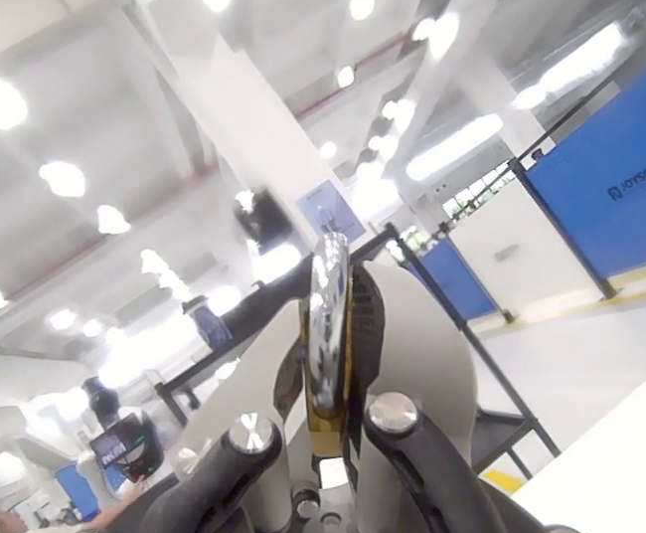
Operator: What's the camera's distance to pixel (635,138)? Give it in m. Roughly is fine.
Robot: 2.5
Operator: What distance is pixel (64,425) from the camera at? Give it in m. Roughly is fine.
Robot: 5.4
Operator: Let me know the depth of pixel (518,286). Give it in m. Roughly is fine.
Robot: 4.1
